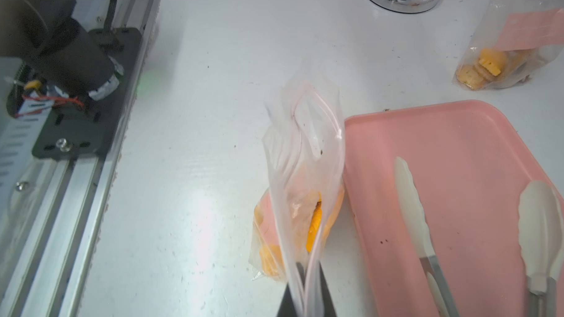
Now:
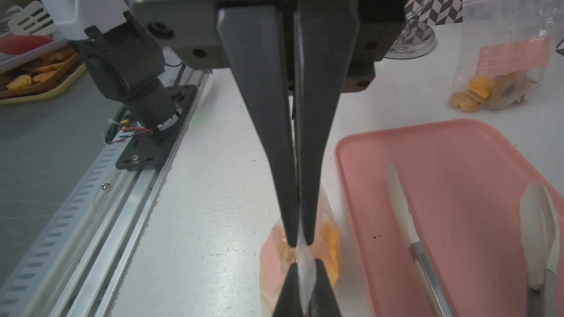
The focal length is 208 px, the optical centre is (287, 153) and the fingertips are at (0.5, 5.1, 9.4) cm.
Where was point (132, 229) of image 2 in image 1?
[76, 245]
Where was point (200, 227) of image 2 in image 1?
[174, 239]
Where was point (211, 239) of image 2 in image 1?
[190, 253]
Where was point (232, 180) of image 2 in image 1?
[210, 173]
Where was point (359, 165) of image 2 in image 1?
[362, 153]
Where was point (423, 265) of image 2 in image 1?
[438, 280]
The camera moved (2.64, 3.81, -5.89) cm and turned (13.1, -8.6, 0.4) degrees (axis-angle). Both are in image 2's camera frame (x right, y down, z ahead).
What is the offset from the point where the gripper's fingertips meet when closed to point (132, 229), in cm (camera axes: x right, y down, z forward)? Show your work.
Same point in image 1: (76, 245)
Lens distortion: small
Without the rotation = (76, 245) rotated by (-13.1, 8.6, -0.4) degrees = (111, 293)
Parallax in y = 293 - 229 = 64 px
Pixels from centre = 293 - 153 = 140 px
Depth = (focal length * move down - pixels from centre * move ahead) / parallax = (208 * 3.81 - 140 * (-5.89)) / 64 = (792.48 - (-824.6)) / 64 = 1617.08 / 64 = 25.3 cm
Right of the camera ~ -19.1 cm
Down from the camera ~ 8.6 cm
From the fingertips = (right, down, depth) - fingertips = (-19.1, 8.6, 25.3) - (0.5, 5.1, 9.4) = (-19.6, 3.5, 15.9) cm
If I closed now, would that point be between the fingertips? no
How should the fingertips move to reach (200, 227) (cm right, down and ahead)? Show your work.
Same point in image 1: (174, 239)
Lens distortion: small
Without the rotation = (174, 239) rotated by (-13.1, 8.6, -0.4) degrees = (201, 293)
Parallax in y = 293 - 227 = 66 px
Pixels from centre = 293 - 153 = 140 px
Depth = (focal length * move down - pixels from centre * move ahead) / parallax = (208 * 3.81 - 140 * (-5.89)) / 66 = (792.48 - (-824.6)) / 66 = 1617.08 / 66 = 24.5 cm
Right of the camera ~ -10.3 cm
Down from the camera ~ 8.2 cm
From the fingertips = (right, down, depth) - fingertips = (-10.3, 8.2, 24.5) - (0.5, 5.1, 9.4) = (-10.8, 3.1, 15.1) cm
If I closed now, would that point be between the fingertips? no
